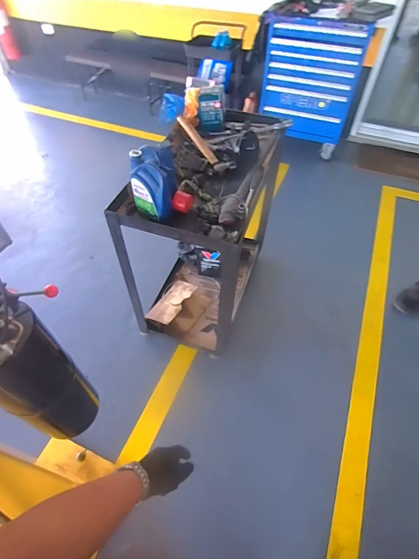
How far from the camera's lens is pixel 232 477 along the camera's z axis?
1520 mm

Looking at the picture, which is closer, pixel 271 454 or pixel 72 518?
pixel 72 518

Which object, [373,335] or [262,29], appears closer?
[373,335]

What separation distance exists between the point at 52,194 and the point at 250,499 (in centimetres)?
236.8

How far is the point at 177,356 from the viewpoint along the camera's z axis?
65.31 inches

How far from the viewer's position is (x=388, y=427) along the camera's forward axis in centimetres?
202.7

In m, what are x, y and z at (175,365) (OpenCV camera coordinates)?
(-0.171, 0.440, 1.640)

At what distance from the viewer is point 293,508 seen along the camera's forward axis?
1369 mm

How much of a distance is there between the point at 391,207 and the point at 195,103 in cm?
161.8

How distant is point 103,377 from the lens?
5.156ft

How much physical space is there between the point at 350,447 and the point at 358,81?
2.40m

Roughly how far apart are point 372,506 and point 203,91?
2.40 metres

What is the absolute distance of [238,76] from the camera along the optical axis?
2402 mm

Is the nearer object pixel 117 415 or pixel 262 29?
pixel 117 415

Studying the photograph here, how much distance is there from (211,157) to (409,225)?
1.70 metres

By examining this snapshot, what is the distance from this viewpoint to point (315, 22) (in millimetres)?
2088

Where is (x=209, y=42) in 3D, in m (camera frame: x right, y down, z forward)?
(-0.002, -1.727, 2.349)

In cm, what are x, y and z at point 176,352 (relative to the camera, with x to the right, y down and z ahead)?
(-16.9, 37.8, 166.4)

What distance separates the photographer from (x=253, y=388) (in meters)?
1.65

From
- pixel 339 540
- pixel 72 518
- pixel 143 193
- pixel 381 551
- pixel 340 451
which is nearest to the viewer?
pixel 72 518

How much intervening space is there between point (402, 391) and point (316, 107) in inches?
82.48

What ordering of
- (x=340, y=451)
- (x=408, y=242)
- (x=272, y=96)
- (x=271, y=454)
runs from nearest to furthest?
(x=340, y=451)
(x=271, y=454)
(x=408, y=242)
(x=272, y=96)

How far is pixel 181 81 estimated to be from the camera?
2386 millimetres
